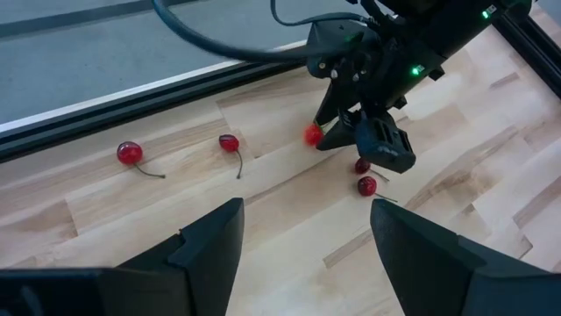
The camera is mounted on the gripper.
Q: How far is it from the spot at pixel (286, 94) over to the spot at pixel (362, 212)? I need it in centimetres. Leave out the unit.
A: 17.8
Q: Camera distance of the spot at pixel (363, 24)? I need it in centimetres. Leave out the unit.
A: 27.3
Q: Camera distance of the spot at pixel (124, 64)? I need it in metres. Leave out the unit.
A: 1.279
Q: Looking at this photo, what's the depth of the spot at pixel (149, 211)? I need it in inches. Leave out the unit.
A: 11.1
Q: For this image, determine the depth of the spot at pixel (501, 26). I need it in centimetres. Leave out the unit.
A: 54.3
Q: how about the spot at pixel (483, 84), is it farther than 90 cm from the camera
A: No.
